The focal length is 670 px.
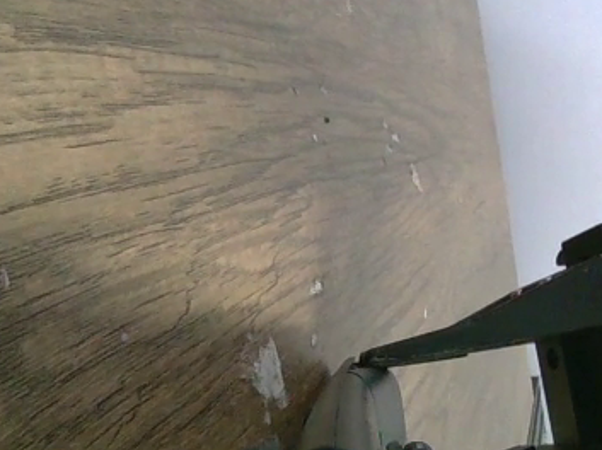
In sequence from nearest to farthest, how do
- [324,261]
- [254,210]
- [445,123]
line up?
[254,210]
[324,261]
[445,123]

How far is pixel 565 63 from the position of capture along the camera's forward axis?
73.1 centimetres

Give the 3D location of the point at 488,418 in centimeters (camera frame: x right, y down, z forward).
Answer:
(13.3, 13.7, 46.4)

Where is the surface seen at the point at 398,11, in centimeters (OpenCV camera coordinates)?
(5.4, -11.8, 37.0)

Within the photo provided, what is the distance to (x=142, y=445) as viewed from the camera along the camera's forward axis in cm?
12.5

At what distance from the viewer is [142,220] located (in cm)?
13.5

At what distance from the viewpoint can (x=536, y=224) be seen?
76.6 centimetres

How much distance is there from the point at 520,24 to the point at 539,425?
454 millimetres

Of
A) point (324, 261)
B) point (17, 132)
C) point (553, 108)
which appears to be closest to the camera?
point (17, 132)

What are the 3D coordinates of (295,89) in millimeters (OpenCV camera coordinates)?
(-1, -44, 219)

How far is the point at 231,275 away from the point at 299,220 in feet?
0.160

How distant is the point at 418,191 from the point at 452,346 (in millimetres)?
175

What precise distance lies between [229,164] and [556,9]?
669 millimetres

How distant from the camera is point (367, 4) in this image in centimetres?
31.5

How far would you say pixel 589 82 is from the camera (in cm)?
72.6

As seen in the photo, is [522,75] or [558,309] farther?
[522,75]

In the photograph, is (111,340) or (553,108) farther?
(553,108)

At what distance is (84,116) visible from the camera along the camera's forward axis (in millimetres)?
123

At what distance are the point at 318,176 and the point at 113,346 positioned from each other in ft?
0.389

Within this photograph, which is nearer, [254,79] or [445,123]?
[254,79]

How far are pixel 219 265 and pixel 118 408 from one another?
0.047 metres

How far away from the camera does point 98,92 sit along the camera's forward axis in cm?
12.8

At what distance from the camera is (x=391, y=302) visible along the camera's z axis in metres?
0.287
